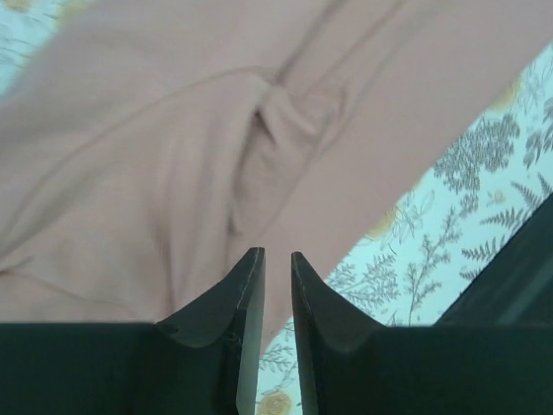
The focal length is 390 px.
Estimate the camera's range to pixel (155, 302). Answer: It's 27.6 cm away.
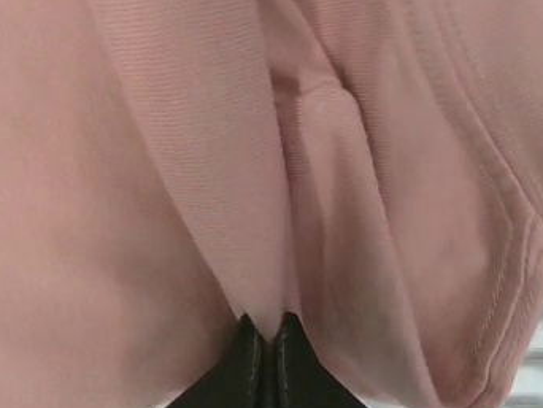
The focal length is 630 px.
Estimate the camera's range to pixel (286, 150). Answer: It's 13.1 cm away.
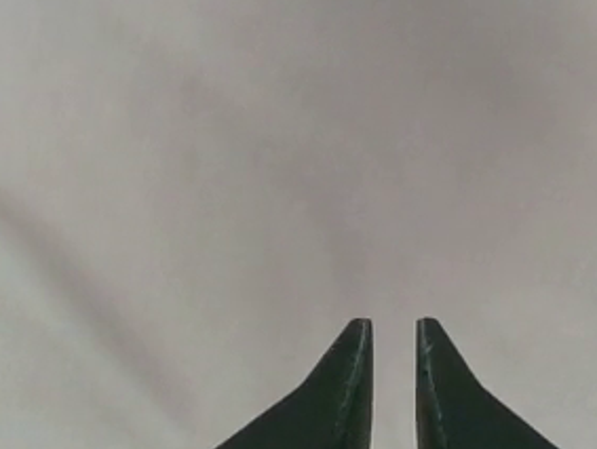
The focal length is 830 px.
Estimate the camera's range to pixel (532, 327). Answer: It's 21.9 cm away.
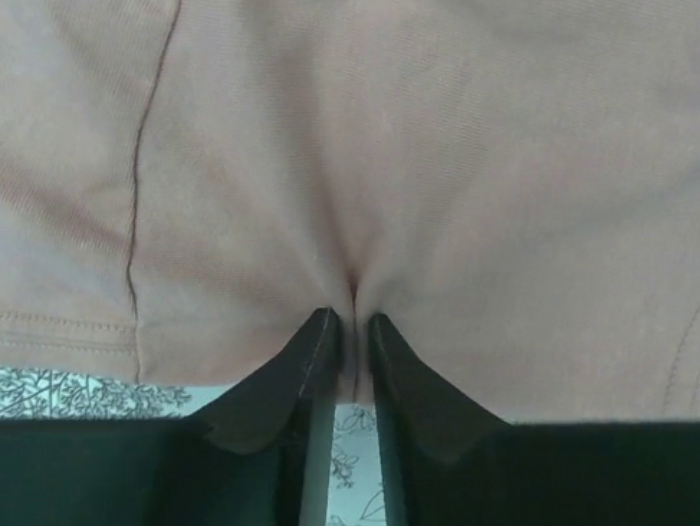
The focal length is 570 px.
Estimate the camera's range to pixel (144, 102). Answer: It's 12.9 cm away.
